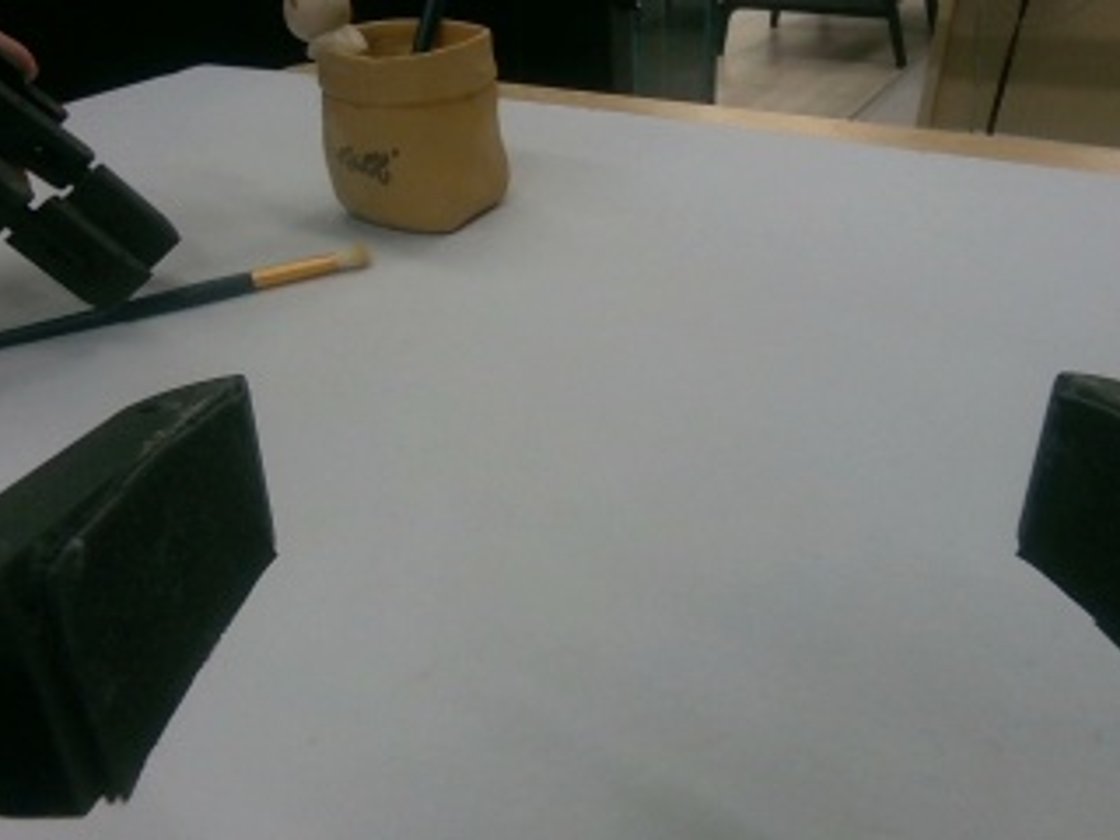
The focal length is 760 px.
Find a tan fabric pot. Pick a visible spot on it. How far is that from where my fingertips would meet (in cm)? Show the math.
Where the fingertips would meet: at (650, 463), depth ≈ 11.2 cm
Tan fabric pot: at (414, 145), depth ≈ 32.2 cm
Forward = object depth - fingertip depth = 32.2 - 11.2 = 21.0 cm
Right of the fingertips ≈ -8.3 cm
Down from the fingertips ≈ -12.3 cm
Total distance = sqrt(forward^2 + right^2 + down^2) = sqrt(21.0^2 + (-8.3)^2 + (-12.3)^2) = 25.7 cm
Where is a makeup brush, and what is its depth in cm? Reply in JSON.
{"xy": [264, 278], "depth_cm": 31.4}
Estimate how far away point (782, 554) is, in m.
0.18
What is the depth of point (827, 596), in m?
0.17
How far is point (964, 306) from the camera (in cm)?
26.7
